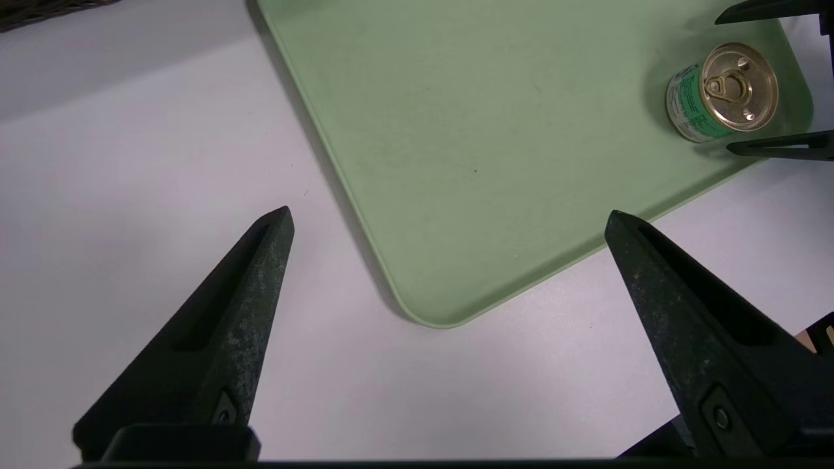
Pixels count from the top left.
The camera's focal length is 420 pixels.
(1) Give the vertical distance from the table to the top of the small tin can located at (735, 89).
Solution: 38 mm
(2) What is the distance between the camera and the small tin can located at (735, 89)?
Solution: 299 mm
